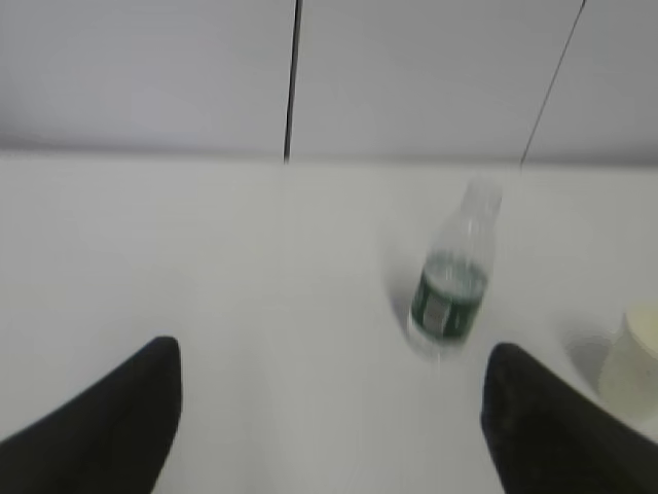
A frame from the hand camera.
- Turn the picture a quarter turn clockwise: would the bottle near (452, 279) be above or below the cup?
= above
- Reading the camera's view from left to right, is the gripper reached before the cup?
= yes
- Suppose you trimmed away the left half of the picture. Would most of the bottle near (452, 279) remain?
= yes
